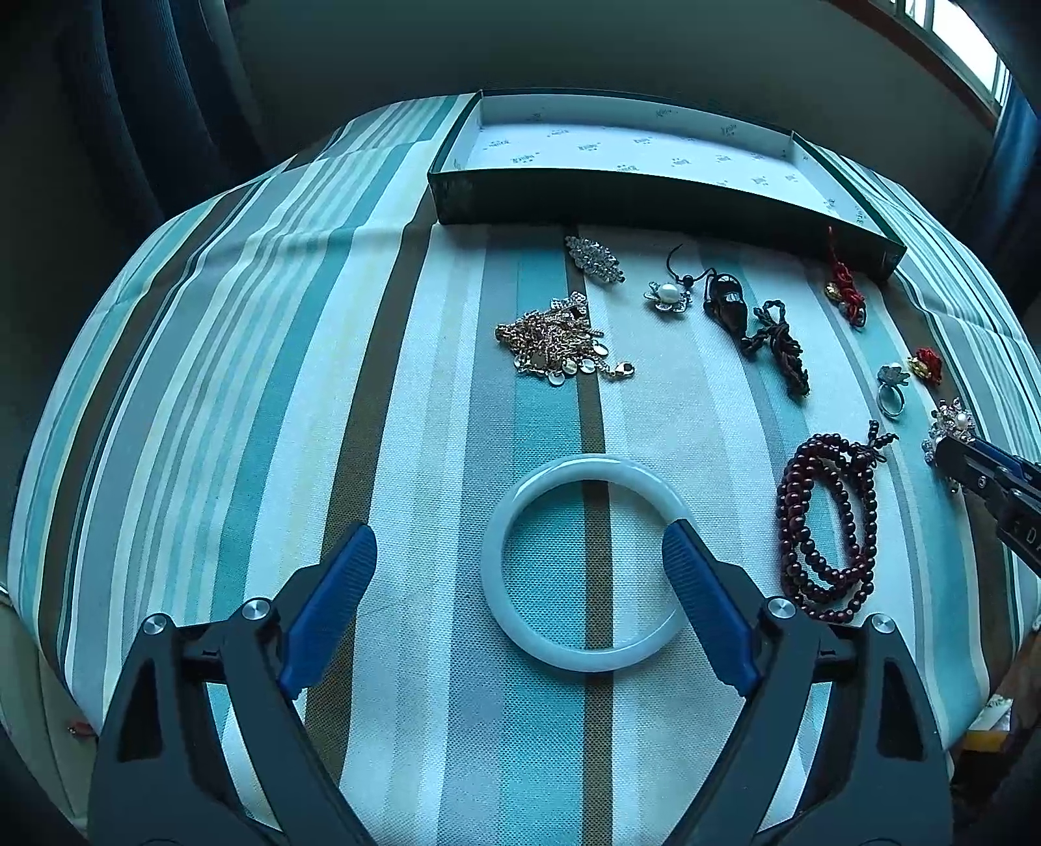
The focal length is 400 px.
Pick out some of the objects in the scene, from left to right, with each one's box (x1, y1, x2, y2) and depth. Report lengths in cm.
1. dark green box: [428, 89, 906, 281]; 25.8 cm
2. pale jade bangle: [481, 454, 690, 673]; 12.8 cm
3. gold chain jewelry: [495, 292, 635, 387]; 15.9 cm
4. silver rhinestone brooch: [565, 236, 625, 283]; 18.4 cm
5. pearl flower pendant: [644, 282, 692, 314]; 16.9 cm
6. black pendant necklace: [692, 268, 810, 399]; 16.3 cm
7. dark red bead bracelet: [776, 420, 898, 623]; 10.1 cm
8. red cord charm: [826, 226, 867, 329]; 17.4 cm

